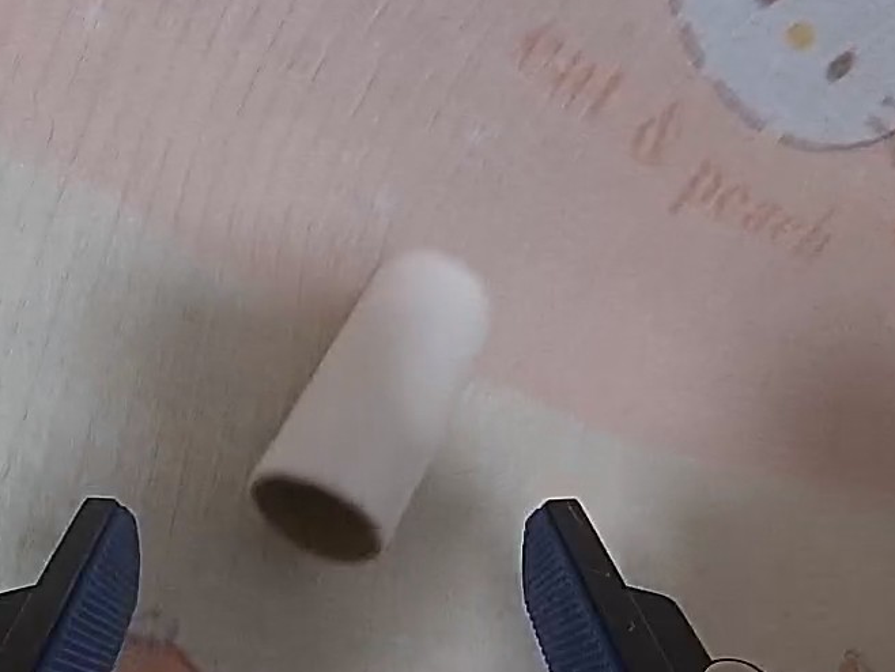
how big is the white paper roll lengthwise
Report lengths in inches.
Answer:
About 4.1 in, I think.
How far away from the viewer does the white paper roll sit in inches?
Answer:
8.9 in, roughly.
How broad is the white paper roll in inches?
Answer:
Probably around 1.7 in.
